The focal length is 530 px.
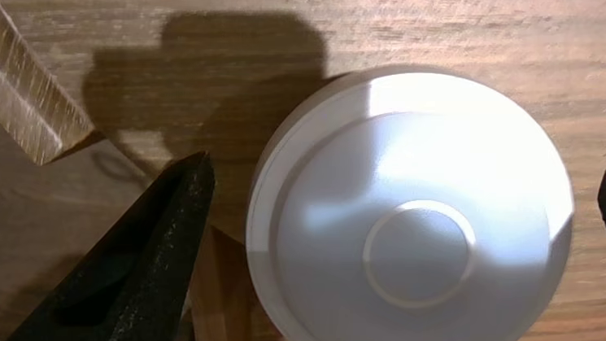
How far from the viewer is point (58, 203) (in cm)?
85.0

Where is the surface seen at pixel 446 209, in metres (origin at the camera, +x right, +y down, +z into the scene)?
(0.032, 0.008, 0.114)

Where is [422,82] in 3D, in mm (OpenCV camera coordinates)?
(26, -19, 113)

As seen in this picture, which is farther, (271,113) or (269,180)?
(271,113)

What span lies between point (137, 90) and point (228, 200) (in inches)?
1.78

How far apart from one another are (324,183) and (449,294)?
3.8 centimetres

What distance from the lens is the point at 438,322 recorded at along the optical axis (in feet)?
0.389

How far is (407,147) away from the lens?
0.113 metres

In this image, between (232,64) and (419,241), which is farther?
(232,64)

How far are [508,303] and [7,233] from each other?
89.7 cm

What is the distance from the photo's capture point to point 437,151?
0.113 meters

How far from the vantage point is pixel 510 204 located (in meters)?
0.114

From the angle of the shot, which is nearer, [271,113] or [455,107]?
[455,107]

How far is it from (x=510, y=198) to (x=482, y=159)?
11 millimetres

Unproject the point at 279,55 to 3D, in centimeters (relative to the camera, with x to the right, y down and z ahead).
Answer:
(-0.7, -3.7, 17.6)

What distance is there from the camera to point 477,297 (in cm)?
11.7

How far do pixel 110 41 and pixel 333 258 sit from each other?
0.107 metres

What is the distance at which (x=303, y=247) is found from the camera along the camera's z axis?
4.70 inches

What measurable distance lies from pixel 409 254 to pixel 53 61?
128mm

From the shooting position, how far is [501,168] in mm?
113

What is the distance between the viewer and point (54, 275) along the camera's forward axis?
86.9 cm
